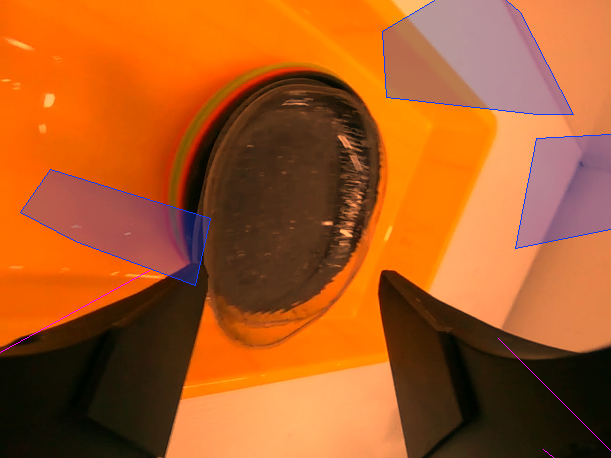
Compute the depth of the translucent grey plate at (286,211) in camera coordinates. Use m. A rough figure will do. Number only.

0.23

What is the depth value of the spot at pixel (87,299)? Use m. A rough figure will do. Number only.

0.21

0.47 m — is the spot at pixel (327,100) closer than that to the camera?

Yes

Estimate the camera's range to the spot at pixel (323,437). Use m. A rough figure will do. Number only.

0.47

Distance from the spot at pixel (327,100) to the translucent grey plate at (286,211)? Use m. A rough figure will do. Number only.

0.07

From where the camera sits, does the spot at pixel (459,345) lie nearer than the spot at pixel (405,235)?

Yes

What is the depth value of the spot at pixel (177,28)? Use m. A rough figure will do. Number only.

0.19

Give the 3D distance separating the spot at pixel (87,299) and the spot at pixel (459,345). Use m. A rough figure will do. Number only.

0.21

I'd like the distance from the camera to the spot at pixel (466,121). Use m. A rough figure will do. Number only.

0.33

